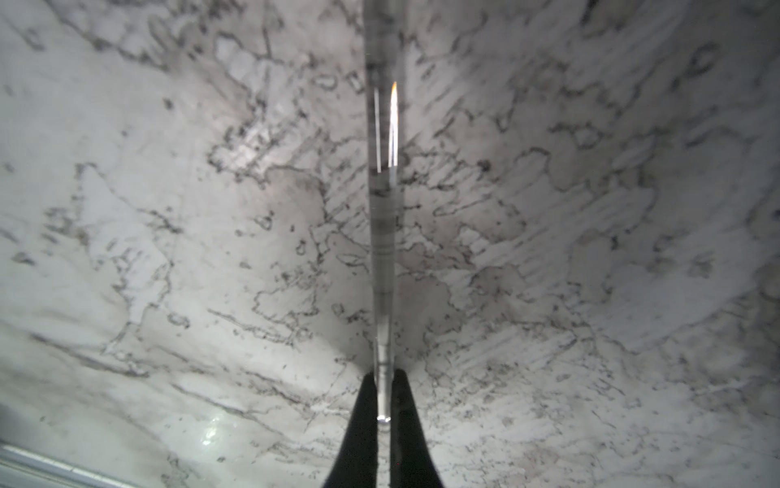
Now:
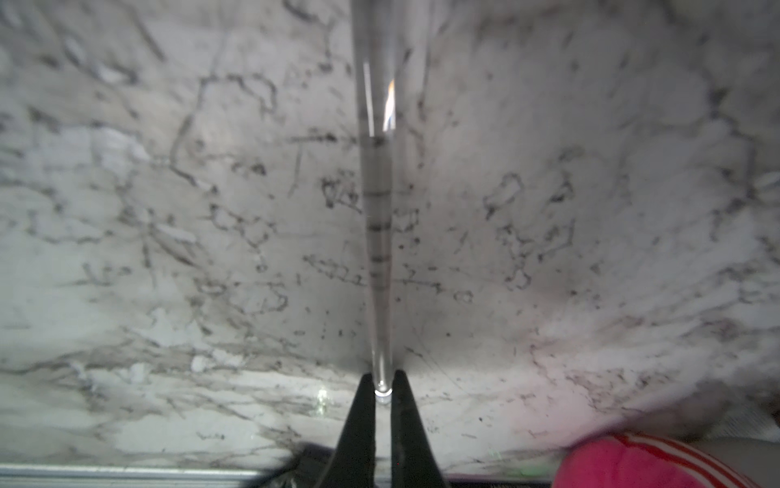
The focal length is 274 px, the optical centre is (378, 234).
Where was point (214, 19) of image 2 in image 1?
[574, 462]
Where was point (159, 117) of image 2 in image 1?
[538, 469]
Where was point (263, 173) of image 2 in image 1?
[546, 482]
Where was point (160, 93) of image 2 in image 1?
[544, 466]
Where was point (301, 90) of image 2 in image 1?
[577, 473]
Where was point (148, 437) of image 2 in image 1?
out of view
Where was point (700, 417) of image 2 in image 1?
out of view
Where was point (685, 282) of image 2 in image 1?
out of view
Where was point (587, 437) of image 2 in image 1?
out of view
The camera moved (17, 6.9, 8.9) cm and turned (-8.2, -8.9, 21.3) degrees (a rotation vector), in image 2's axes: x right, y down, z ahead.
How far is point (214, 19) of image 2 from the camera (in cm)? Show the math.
Same point in image 1: (574, 462)
Lens distortion: small, but non-square pixels can throw off triangulation
Depth ≈ 3.9 cm
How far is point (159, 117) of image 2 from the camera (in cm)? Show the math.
Same point in image 1: (538, 469)
Lens distortion: small, but non-square pixels can throw off triangulation
Depth ≈ 4.5 cm
